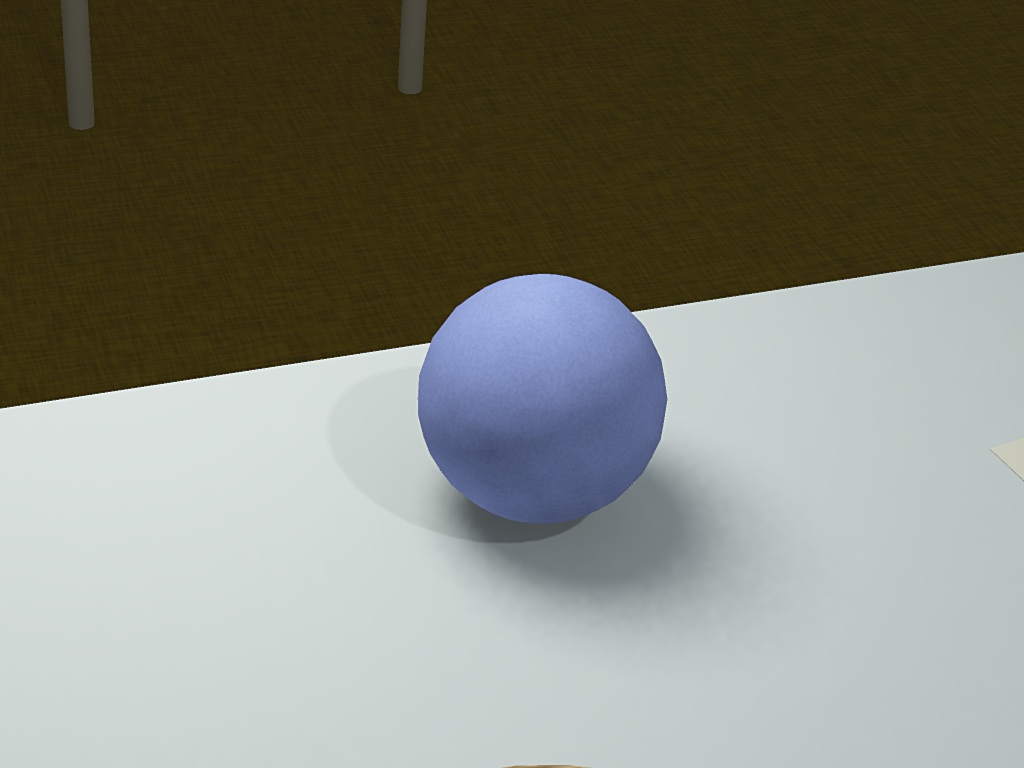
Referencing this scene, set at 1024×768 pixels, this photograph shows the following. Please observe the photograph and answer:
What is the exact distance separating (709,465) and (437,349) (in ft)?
0.268

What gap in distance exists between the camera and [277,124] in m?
2.269

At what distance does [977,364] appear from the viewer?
1.748 ft

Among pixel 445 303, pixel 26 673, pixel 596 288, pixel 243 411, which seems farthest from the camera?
pixel 445 303

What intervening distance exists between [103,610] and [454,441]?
0.084 m

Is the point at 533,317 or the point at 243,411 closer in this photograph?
the point at 533,317

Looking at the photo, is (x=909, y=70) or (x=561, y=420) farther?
(x=909, y=70)

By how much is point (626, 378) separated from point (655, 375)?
0.011 m

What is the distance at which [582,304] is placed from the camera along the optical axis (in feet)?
1.455

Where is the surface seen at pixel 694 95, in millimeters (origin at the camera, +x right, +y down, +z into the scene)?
(216, -341, 2394)

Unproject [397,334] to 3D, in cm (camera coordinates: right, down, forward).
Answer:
(-11.2, -4.8, 197.7)

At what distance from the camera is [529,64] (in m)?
2.422

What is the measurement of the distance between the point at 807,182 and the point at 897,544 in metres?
1.820

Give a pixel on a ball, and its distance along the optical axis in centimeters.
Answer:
[542,398], 43.3 centimeters

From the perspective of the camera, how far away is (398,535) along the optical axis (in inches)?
18.23

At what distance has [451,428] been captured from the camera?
442 millimetres

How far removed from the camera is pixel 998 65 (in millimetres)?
2513

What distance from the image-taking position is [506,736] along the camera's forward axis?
16.43 inches
